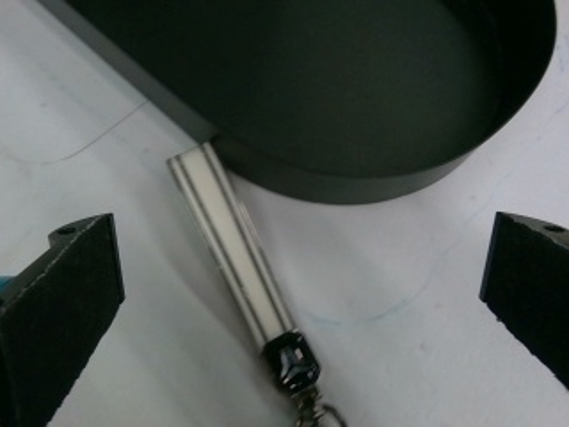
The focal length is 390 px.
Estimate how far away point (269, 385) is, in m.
0.130
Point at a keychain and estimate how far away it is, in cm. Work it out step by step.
Position in the image: (219, 210)
Opposite edges: (237, 302), (275, 283)
Size in the image = sqrt((275 - 237)^2 + (302 - 283)^2) = 42 px
True size: about 1.4 cm
Distance from the camera = focal length * true size / size in the image = 390 * 1.4 / 42 = 13.0 cm
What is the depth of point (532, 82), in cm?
13.7
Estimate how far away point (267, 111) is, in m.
0.160
